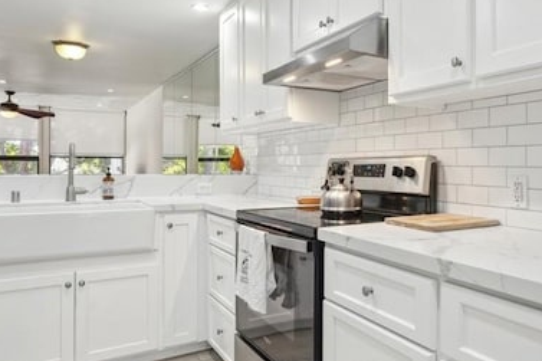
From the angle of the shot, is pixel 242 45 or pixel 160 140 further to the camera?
pixel 160 140

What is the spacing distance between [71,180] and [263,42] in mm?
1593

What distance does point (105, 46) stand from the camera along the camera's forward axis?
4.07 meters

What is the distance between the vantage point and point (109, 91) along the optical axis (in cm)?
538

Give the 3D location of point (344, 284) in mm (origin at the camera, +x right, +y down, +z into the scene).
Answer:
(251, 346, 1431)

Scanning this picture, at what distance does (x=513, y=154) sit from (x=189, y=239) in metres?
1.96

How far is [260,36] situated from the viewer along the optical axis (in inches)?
105

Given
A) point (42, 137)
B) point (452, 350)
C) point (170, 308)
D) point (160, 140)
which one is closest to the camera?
point (452, 350)

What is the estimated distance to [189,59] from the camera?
443cm

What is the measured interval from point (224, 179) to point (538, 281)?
283cm

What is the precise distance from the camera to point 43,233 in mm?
2408

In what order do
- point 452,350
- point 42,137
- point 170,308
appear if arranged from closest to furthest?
point 452,350 < point 170,308 < point 42,137

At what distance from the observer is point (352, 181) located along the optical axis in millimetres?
2242

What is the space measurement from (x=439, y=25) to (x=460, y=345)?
104 cm

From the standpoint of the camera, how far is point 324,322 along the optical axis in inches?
60.3

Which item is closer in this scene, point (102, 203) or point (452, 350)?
point (452, 350)

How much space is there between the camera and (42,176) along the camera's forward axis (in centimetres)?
300

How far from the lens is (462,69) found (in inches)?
53.4

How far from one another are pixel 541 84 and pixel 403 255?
2.28 feet

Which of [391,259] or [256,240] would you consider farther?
[256,240]

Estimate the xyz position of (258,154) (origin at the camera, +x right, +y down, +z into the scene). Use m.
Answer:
(-0.09, -0.22, 3.57)

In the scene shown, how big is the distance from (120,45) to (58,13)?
2.48 ft

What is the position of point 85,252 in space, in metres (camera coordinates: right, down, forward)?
(-1.01, 0.39, 2.51)
